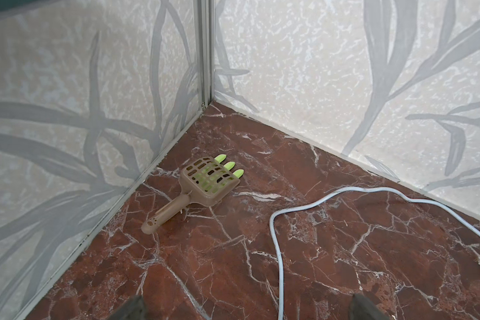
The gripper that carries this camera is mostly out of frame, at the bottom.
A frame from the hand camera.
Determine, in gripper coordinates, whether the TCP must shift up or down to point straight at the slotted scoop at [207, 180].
down

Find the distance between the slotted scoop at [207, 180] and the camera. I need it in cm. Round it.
41 centimetres

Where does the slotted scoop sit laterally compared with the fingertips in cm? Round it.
left 7 centimetres

